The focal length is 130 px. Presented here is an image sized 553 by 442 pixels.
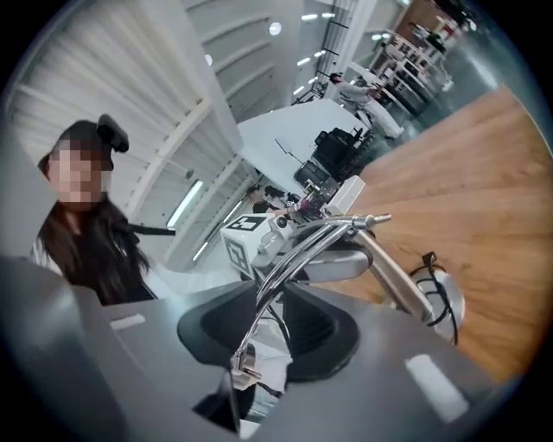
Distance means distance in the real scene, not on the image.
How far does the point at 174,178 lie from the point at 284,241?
2.79 m

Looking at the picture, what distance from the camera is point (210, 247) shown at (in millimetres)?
4867

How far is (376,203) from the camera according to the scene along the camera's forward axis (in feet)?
1.60

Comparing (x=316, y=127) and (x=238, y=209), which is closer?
(x=316, y=127)

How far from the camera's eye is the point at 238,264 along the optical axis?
0.20 meters

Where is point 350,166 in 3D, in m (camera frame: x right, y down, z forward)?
(1.729, -1.224, 2.638)

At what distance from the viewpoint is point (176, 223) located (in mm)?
3082

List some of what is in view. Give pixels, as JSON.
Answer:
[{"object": "black cable", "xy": [428, 268]}]

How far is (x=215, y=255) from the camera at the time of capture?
4.83 meters

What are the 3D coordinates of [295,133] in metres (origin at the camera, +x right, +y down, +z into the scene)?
(0.579, -2.490, 3.356)

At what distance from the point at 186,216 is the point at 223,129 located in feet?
8.53

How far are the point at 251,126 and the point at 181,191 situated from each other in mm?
2594

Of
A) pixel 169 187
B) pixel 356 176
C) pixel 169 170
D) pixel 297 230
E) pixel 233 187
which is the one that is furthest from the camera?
pixel 233 187

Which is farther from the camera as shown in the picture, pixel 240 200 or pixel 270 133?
pixel 240 200

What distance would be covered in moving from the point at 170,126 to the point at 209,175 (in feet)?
5.70

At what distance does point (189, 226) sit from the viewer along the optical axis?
3422 mm

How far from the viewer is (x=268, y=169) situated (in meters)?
2.94

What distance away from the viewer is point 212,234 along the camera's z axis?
4920 millimetres
